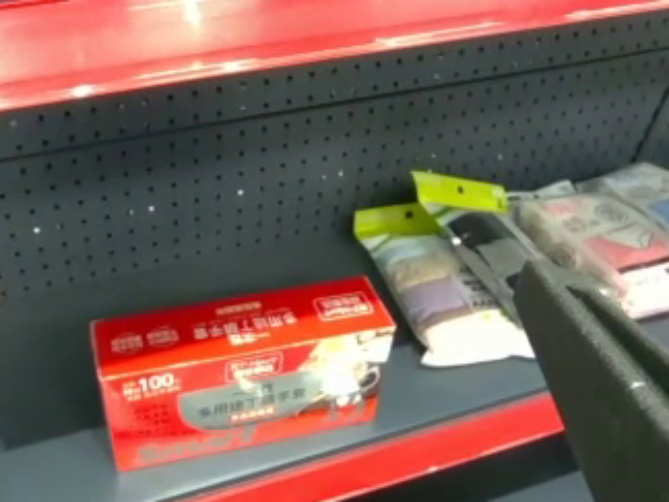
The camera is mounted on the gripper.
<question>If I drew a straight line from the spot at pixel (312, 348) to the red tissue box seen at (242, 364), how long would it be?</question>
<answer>They're about 5.7 centimetres apart.</answer>
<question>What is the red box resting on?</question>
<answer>a dark grey shelf</answer>
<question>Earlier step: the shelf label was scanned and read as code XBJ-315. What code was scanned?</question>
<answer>XBJ-315</answer>
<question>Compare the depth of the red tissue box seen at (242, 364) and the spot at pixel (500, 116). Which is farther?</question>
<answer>the spot at pixel (500, 116)</answer>
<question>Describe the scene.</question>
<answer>A dark grey store shelf with red edges and a perforated back panel holds a few packaged goods. A red box printed with Chinese text and the number 100 sits on the left, with clear packets of folded fabric-like items to its right, two of them with lime green tops. A dark gripper finger reaches in from the lower right.</answer>
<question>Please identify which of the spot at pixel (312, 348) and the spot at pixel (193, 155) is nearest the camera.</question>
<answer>It looks like the spot at pixel (312, 348) is nearer.</answer>
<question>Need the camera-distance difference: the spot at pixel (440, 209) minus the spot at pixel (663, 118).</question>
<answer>Approximately -20.2 centimetres.</answer>
